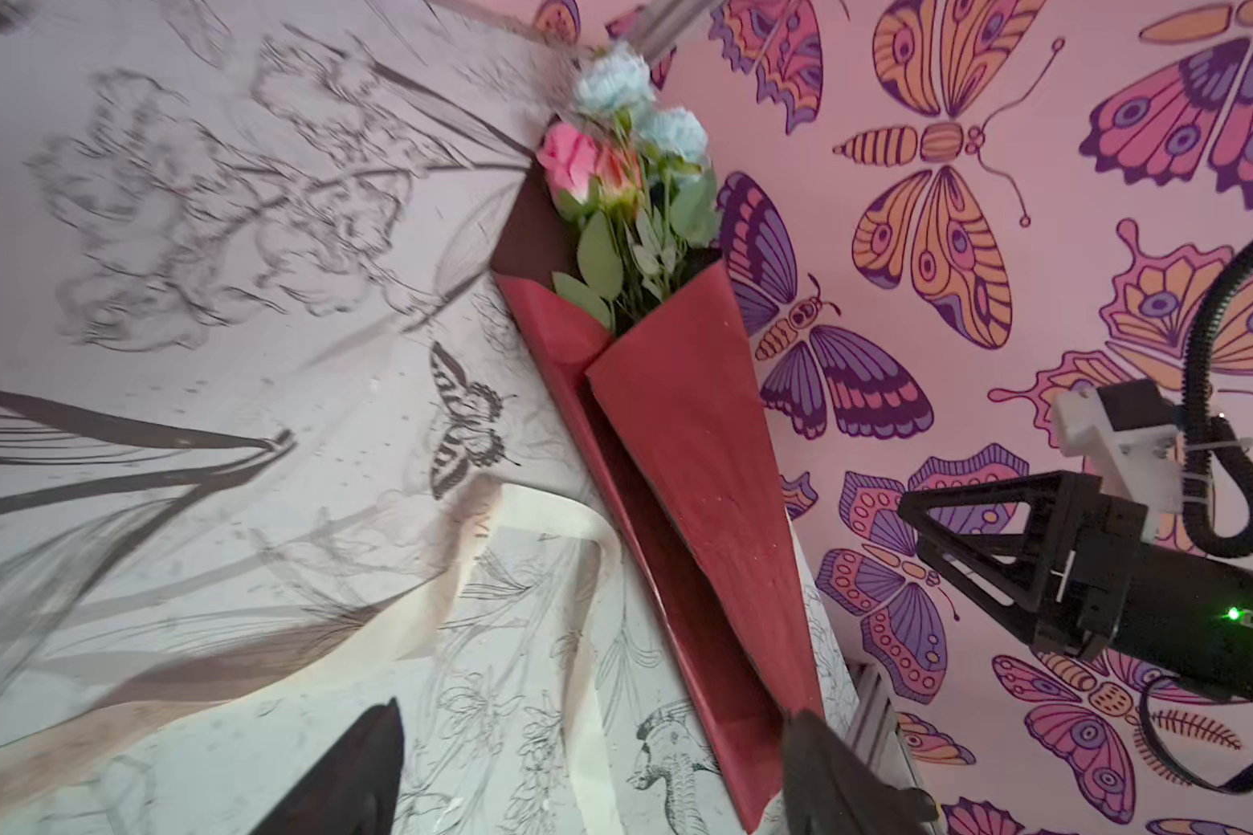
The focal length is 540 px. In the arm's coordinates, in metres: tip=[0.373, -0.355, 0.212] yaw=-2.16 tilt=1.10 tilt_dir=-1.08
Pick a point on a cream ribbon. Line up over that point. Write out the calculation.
Cream ribbon: at (18, 772)
Going straight down, the gripper lands at: (254, 725)
Gap right in the picture ≈ -0.067 m
Gap up in the picture ≈ -0.011 m
Picture right, in the arm's axes = (cos(yaw), sin(yaw)) = (cos(-2.16), sin(-2.16)) = (-0.556, -0.831)
Picture up, in the arm's axes = (-sin(yaw), cos(yaw)) = (0.831, -0.556)
Move = gap right × picture right + gap up × picture up = -0.067 × (-0.556, -0.831) + (-0.011) × (0.831, -0.556) = (0.028, 0.062) m
Goal = tip + move = (0.373, -0.355) + (0.028, 0.062) = (0.401, -0.293) m
Distance to move = √(0.028² + 0.062²) = 0.068 m
Lined up to begin with (within 0.02 m)? 0.068 ≥ 0.02, so no
